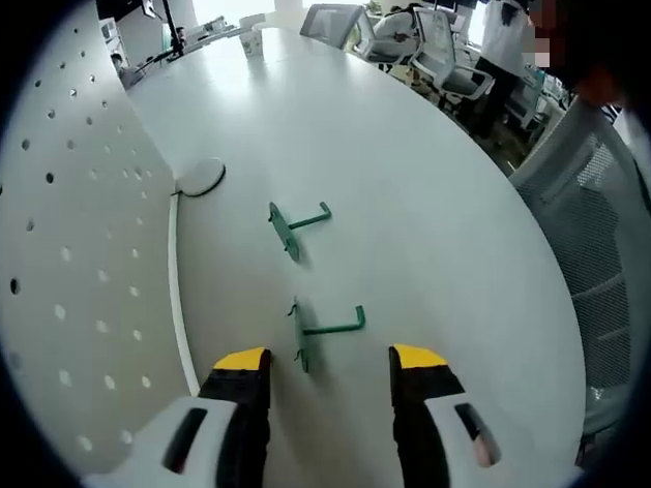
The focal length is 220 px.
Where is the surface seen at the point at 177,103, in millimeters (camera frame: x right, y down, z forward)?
(-308, -293, 307)

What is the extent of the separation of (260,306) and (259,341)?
23mm

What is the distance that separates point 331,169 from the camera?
0.613 feet

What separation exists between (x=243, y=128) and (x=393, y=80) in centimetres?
27.7

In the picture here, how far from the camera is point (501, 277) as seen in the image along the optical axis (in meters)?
0.136

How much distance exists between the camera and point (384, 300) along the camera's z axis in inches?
5.31

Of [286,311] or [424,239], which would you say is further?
[424,239]

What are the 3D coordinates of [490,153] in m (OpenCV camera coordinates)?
(1.265, -0.706, 1.228)

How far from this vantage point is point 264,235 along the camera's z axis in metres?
0.158

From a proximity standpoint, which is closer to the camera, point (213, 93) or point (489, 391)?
point (489, 391)

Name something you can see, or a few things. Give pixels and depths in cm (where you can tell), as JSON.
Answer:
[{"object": "white table", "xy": [438, 233], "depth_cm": 15.6}, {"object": "pegboard", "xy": [65, 253]}]

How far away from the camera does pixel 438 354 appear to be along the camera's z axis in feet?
0.382

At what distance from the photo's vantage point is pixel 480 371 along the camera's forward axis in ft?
0.348

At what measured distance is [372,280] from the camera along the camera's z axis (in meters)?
0.141

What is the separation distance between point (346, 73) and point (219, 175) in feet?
0.981

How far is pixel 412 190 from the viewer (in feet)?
0.572

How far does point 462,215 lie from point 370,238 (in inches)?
3.53

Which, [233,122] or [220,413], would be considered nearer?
[220,413]
